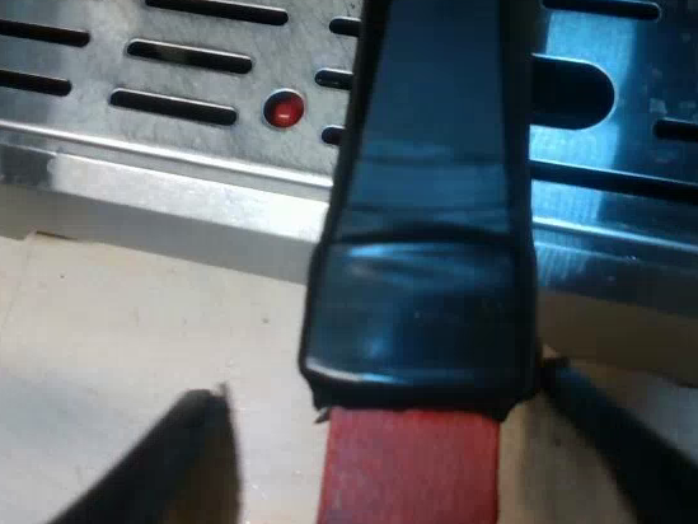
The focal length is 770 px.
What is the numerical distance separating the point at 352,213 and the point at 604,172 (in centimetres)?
11.6

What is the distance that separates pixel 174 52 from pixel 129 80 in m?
0.01

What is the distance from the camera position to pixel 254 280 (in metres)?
0.26

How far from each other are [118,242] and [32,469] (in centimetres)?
7.9

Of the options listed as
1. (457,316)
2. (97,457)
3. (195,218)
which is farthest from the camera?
(97,457)

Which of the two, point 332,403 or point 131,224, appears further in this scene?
point 131,224

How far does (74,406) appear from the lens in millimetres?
253

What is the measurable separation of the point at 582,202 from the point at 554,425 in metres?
0.10

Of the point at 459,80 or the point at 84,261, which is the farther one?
the point at 84,261

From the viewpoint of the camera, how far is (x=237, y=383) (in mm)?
247

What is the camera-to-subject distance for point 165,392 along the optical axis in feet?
0.82

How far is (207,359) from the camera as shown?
250 mm

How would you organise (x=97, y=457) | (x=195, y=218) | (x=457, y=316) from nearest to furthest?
(x=457, y=316) < (x=195, y=218) < (x=97, y=457)

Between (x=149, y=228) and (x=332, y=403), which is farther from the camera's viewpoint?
(x=149, y=228)

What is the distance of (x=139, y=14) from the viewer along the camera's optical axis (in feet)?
0.73

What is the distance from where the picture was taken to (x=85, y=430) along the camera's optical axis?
0.25 meters

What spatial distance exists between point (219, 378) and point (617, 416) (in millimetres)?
172

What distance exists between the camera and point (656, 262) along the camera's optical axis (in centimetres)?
18.2

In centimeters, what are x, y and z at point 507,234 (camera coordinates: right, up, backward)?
(1.8, 0.3, -8.9)

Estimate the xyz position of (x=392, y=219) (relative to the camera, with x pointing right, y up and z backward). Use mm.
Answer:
(5, 5, -91)

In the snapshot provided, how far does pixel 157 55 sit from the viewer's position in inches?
8.60

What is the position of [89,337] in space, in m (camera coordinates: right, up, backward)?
(-0.085, -0.025, -0.258)

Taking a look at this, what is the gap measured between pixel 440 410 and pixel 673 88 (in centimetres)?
13.9
